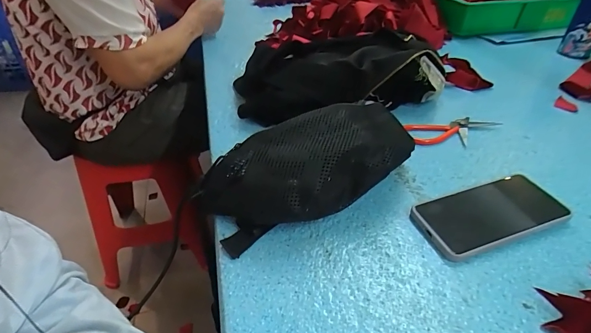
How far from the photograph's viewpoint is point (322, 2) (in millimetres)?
802

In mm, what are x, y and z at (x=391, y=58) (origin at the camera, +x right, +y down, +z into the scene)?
(147, -166, 533)

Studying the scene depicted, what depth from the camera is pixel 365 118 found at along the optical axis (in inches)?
16.88

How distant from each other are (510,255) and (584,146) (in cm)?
27.2

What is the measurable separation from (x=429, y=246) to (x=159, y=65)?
21.71 inches

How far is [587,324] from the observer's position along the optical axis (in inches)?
10.96

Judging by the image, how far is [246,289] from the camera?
0.328 metres

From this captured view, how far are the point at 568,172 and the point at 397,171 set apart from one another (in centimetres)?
22.4

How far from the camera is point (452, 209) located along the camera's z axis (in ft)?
1.279

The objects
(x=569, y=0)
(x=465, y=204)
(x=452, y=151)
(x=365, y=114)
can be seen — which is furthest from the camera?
(x=569, y=0)

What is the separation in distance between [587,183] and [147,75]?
27.38 inches

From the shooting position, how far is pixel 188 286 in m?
1.136

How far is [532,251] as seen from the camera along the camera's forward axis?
1.168 ft

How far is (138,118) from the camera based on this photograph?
76.4cm

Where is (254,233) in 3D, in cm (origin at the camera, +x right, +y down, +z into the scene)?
(-4.3, 7.1, 36.8)

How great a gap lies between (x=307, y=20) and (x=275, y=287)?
609 mm

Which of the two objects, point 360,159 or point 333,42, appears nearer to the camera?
point 360,159

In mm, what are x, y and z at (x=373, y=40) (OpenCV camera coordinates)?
(130, -208, 576)

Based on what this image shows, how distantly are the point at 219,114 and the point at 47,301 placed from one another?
1.180 feet

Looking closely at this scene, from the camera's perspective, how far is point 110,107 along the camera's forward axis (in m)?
0.741

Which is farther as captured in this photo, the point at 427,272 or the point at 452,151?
the point at 452,151

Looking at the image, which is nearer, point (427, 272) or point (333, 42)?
point (427, 272)

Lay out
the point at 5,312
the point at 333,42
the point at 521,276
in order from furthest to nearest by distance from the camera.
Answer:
the point at 333,42, the point at 521,276, the point at 5,312
